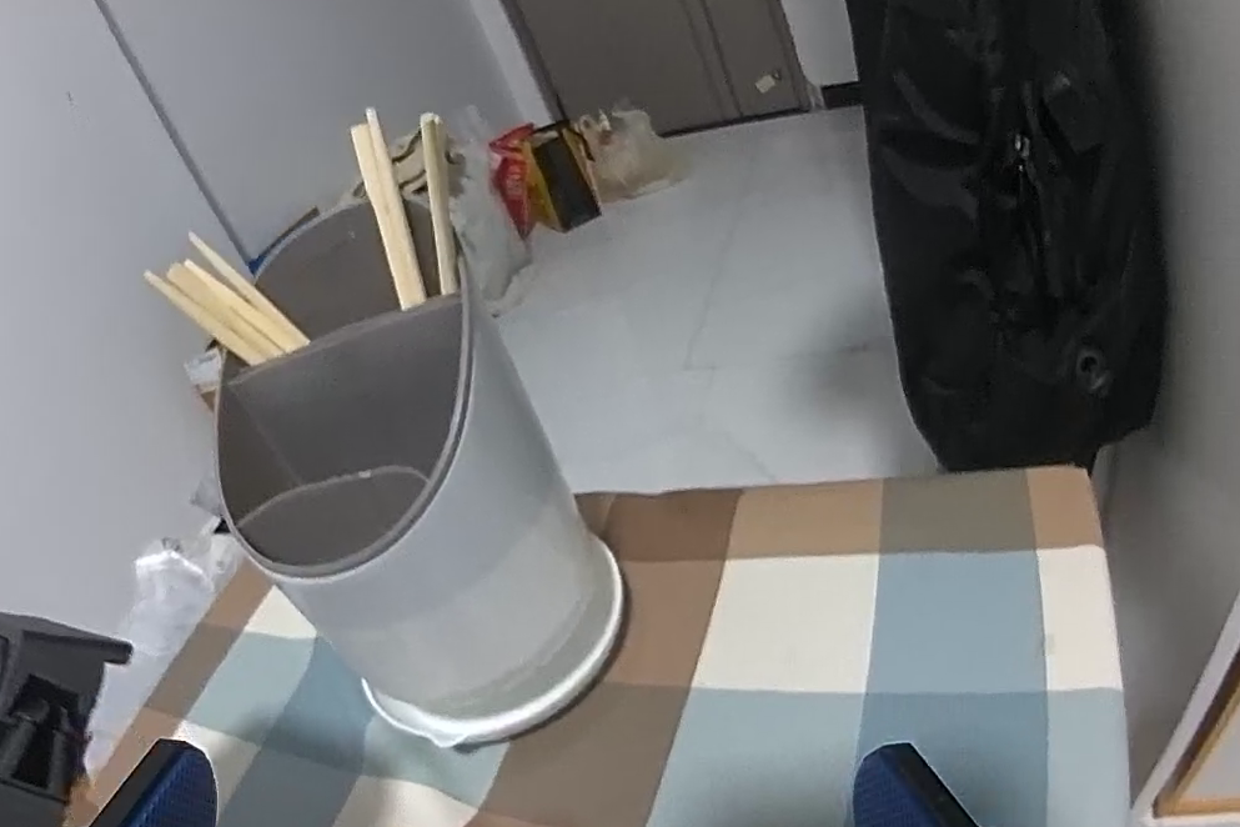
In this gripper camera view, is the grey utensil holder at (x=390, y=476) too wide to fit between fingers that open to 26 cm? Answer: no
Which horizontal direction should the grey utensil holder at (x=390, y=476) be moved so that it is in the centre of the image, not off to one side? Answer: right
